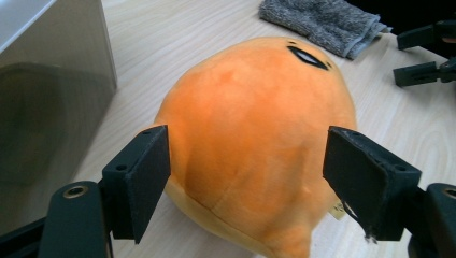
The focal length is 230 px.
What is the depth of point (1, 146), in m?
0.109
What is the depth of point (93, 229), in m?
0.052
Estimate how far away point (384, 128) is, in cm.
25.4
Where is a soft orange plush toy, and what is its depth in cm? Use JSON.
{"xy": [252, 106], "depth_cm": 11.3}
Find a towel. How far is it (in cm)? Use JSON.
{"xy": [335, 24], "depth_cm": 32.0}
